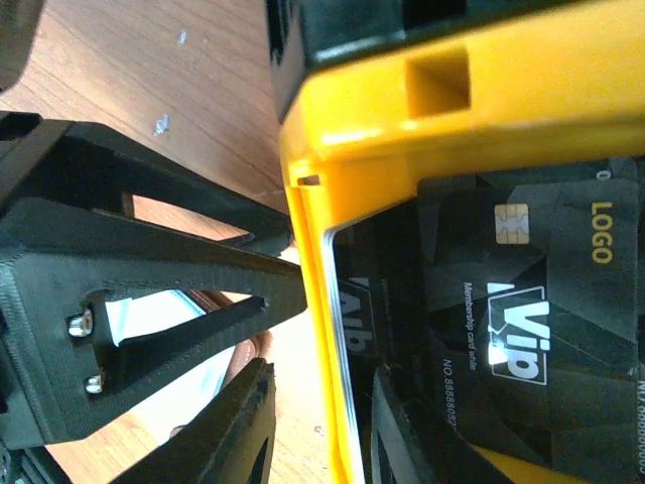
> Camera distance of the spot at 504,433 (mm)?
~117 mm
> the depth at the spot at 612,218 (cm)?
~9.1 cm
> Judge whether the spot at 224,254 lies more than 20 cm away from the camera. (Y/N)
N
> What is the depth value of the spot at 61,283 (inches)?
~3.3 in
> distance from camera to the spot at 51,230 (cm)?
~8.4 cm
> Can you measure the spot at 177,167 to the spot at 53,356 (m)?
~0.071 m
